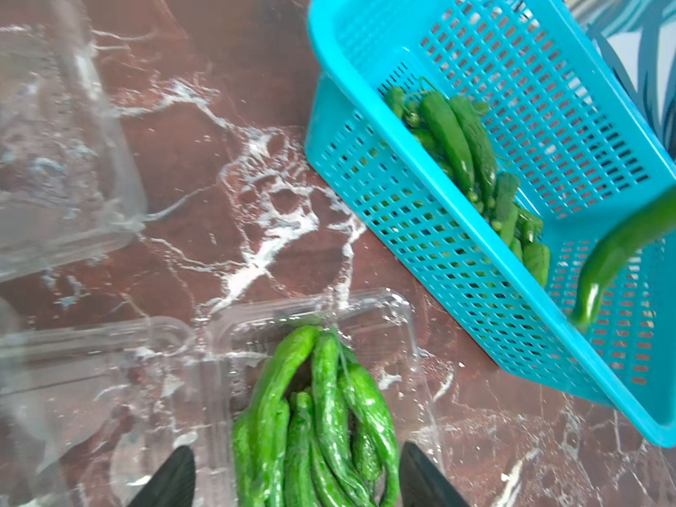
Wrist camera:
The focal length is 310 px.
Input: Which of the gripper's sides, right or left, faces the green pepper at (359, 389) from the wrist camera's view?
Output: right
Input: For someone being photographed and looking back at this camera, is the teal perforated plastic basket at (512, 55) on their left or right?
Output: left
